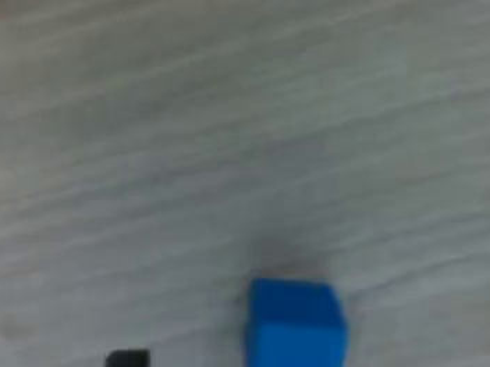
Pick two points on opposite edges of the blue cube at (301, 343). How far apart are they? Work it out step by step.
True size ≈ 2.9 cm
Opposite edges: (247, 338), (345, 347)
Size in the image = sqrt((345 - 247)^2 + (347 - 338)^2) = 98 px
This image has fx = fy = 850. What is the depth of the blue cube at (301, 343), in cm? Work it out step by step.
Depth = focal length * true size / size in the image = 850 * 2.9 / 98 = 25.2 cm
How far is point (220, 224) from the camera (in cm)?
25.5
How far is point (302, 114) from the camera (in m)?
0.246
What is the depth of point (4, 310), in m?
0.261
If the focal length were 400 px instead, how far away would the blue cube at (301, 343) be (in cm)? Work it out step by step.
Depth = focal length * true size / size in the image = 400 * 2.9 / 98 = 11.8 cm
